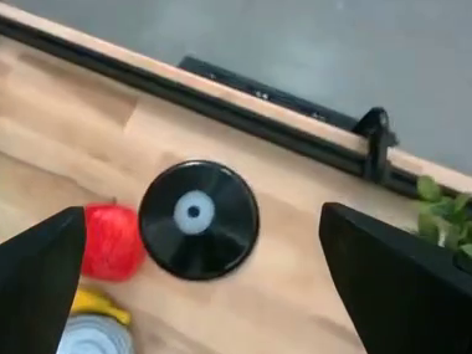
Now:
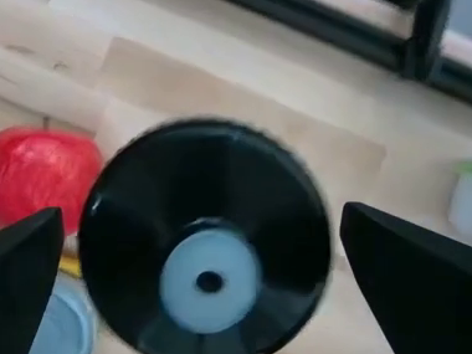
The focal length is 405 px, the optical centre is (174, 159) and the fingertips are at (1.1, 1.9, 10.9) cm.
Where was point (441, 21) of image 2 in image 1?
[385, 143]
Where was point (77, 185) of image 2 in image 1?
[132, 239]
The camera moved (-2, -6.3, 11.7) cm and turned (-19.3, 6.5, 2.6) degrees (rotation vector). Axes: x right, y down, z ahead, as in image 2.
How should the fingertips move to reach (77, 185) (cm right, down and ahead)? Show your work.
In image 1: (132, 239)
Lens distortion: small
Without the rotation = (132, 239) rotated by (19.3, -6.5, -2.6) degrees = (86, 104)
Shift in y = 104 − 185 = -81 px
Pixels from centre = 104 − 159 = -55 px
Depth = (focal length × move down − pixels from centre × move ahead) ÷ shift = (405 × (-6.3) − (-55) × 11.7) ÷ (-81) = (-2551.5 − (-643.5)) ÷ (-81) = -1908 ÷ (-81) = 23.6 cm
Right of the camera = (x − centre x) × depth ÷ focal length = (77 − 174) × 23.6 ÷ 405 = -5.7 cm
Down from the camera = (y − centre y) × depth ÷ focal length = (185 − 159) × 23.6 ÷ 405 = 1.5 cm
Offset = (right, down, depth) − fingertips = (-5.7, 1.5, 23.6) − (1.1, 1.9, 10.9) = (-6.8, -0.4, 12.7) cm
If I closed now, would that point be between the fingertips? no
